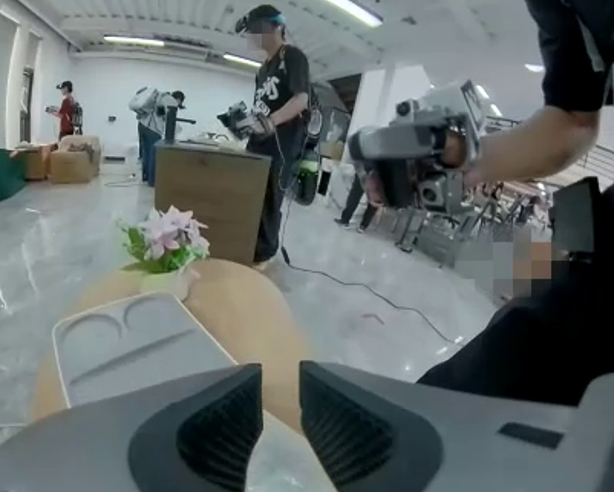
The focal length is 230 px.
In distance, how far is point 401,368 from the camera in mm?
1068

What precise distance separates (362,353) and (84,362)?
1158mm

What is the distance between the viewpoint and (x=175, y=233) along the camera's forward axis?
0.420 meters

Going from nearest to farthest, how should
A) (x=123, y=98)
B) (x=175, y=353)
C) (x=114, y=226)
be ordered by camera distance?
(x=175, y=353), (x=114, y=226), (x=123, y=98)

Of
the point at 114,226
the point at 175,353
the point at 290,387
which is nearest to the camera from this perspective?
the point at 175,353

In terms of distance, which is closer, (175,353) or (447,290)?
(175,353)

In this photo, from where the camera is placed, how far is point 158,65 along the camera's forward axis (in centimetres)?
371.4

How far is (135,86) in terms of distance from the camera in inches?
144.64

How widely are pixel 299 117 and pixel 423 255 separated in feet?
8.281

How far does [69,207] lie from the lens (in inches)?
65.42

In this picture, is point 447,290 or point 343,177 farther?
point 343,177

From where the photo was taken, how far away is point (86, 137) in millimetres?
2423

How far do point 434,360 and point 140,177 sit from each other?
14.974 feet

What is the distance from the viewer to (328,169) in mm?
4096

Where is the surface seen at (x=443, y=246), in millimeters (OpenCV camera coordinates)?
(1813, -9, 2884)

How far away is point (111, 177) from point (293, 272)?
3632 mm

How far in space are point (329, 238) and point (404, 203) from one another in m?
2.345

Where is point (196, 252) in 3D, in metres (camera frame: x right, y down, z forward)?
(-0.224, 0.012, 0.434)

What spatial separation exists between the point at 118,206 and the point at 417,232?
3.796m

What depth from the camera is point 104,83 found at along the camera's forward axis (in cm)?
326.3

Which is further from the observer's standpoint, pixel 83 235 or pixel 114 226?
pixel 114 226

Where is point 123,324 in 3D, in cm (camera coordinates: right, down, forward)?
(-27.1, 11.6, 26.8)

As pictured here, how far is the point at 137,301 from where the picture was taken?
1.042 feet
